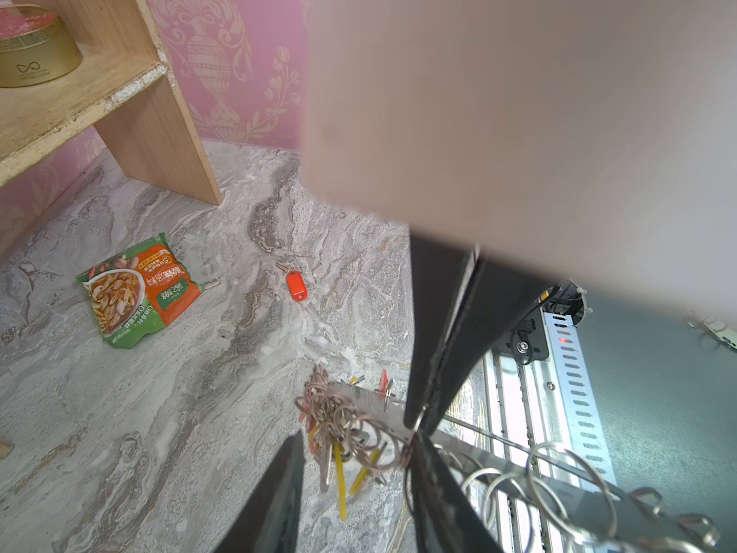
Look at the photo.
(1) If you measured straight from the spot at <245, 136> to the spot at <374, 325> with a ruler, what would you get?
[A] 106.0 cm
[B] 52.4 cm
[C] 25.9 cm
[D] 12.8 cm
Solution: [B]
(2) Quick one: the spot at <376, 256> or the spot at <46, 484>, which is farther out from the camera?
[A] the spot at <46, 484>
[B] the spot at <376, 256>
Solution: [B]
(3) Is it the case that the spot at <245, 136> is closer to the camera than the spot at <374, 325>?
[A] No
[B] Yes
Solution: [A]
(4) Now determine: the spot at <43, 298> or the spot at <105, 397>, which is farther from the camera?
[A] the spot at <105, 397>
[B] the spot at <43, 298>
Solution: [B]
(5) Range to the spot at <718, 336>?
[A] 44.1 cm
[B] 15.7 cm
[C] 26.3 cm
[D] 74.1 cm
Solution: [A]
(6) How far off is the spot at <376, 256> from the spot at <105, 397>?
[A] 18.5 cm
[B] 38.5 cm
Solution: [B]
